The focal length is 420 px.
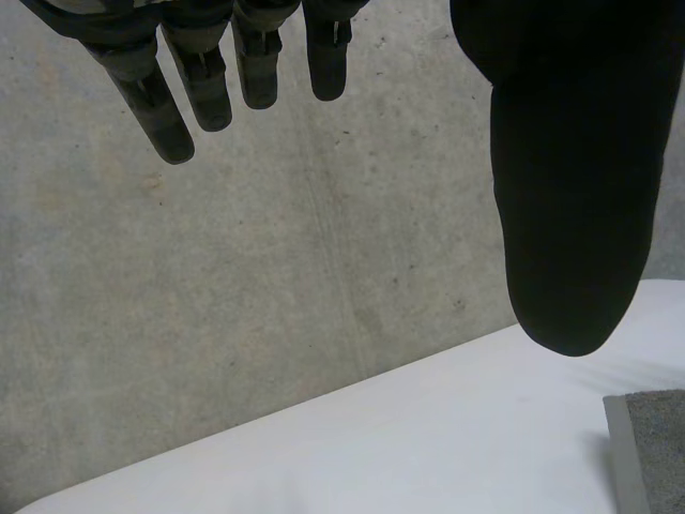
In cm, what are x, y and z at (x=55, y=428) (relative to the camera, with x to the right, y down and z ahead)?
(-42.4, 24.8, 61.2)

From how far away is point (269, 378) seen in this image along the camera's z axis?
0.70 meters

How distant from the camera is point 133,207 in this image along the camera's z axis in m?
0.64

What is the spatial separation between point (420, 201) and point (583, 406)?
1.371 feet

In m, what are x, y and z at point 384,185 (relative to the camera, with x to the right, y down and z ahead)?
(0.073, -0.133, 0.747)

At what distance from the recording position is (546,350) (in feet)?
2.19

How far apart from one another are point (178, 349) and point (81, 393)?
0.15 metres

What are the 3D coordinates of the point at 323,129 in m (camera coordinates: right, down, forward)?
(-0.034, -0.224, 0.715)

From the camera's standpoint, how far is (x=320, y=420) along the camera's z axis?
62.8 centimetres

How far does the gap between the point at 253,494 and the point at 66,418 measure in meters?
0.33

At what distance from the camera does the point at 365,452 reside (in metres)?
0.52

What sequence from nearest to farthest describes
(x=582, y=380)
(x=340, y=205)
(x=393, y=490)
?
(x=393, y=490), (x=582, y=380), (x=340, y=205)

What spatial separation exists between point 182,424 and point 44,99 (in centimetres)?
52.7

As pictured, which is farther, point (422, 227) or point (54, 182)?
point (422, 227)

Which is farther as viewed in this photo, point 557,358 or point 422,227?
point 422,227

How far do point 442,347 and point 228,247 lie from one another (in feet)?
1.39

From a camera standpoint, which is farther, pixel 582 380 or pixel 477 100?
pixel 477 100

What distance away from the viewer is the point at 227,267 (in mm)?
676

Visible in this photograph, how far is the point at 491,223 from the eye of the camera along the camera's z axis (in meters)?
0.81

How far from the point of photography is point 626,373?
54.0 cm

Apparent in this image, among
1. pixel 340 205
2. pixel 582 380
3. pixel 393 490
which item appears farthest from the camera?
pixel 340 205

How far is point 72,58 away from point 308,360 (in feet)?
1.92

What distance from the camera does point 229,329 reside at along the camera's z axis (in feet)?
2.22
